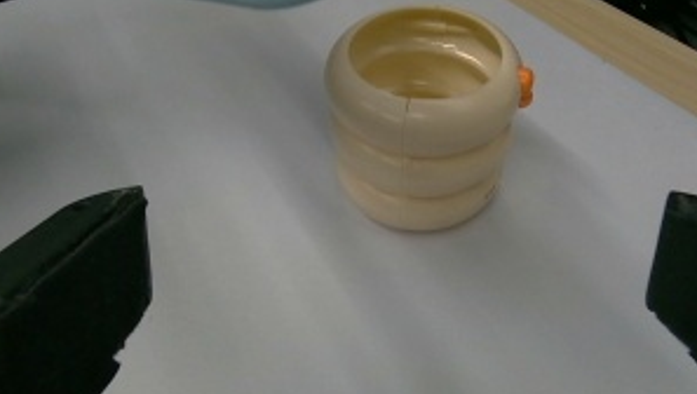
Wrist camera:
Seen from the camera, the surface at (163,261) lies at a depth of 12 in.
The surface at (141,359) is at a depth of 11 in.
Measured point to point, the surface at (531,31) and the surface at (306,151) are 9 in apart.
Between the surface at (306,151) and the surface at (531,31), the one that lies farther from the camera is the surface at (531,31).
Comparing the surface at (472,385) and the surface at (252,158), the smaller distance from the camera belongs to the surface at (472,385).
The surface at (604,153) appears at a camera distance of 13 in.
